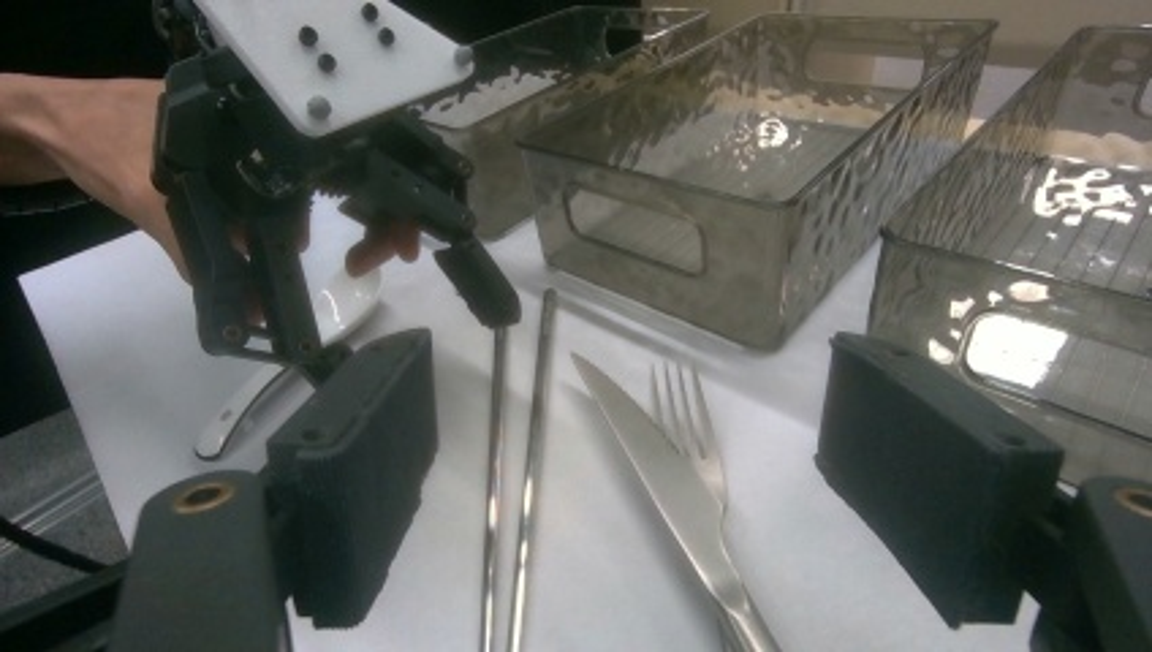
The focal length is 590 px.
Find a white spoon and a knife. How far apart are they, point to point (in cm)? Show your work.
White spoon: at (346, 300), depth ≈ 35.2 cm
Knife: at (683, 495), depth ≈ 20.7 cm
Offset in the image plane ≈ 19.0 cm
Depth offset = 35.2 - 20.7 = 14.5 cm
Total distance = √(offset in the image plane² + depth offset²) = √(19.0² + 14.5²) = 23.9 cm
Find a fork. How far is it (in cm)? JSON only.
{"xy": [683, 419], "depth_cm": 24.7}
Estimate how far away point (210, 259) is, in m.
0.180
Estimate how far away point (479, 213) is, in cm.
37.0
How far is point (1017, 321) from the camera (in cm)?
17.9
